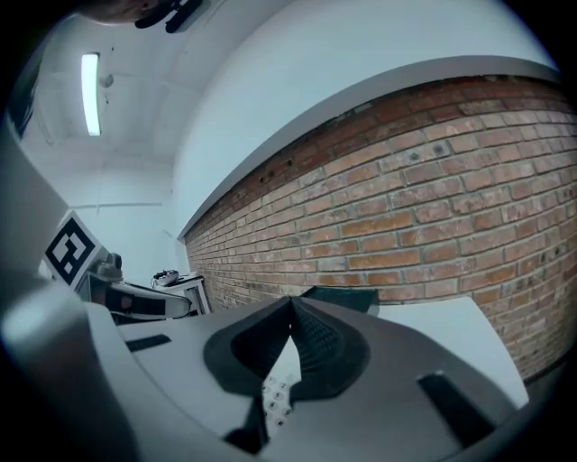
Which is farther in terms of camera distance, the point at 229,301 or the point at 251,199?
the point at 229,301

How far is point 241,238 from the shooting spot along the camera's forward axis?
87.1cm

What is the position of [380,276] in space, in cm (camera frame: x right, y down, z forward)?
(29.6, 15.1, 38.7)

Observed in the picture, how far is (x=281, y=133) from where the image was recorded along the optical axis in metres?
0.45

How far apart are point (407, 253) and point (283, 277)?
1.731ft

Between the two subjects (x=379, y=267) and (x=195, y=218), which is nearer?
(x=379, y=267)

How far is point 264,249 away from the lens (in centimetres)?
72.8

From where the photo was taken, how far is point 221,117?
0.74m

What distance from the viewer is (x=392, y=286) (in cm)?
36.3

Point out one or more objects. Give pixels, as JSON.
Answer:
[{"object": "keypad", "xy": [276, 390]}]

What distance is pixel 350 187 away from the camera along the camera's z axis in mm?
437

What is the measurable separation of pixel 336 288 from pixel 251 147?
0.69 m

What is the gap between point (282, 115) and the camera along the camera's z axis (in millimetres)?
417

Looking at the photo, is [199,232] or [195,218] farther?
[199,232]

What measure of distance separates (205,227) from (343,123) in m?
1.48

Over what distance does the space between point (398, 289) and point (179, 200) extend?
2372mm

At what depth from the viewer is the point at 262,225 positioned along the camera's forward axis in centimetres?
72.4

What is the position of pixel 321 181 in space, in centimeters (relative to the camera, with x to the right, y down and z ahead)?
(12.0, -18.9, 50.5)
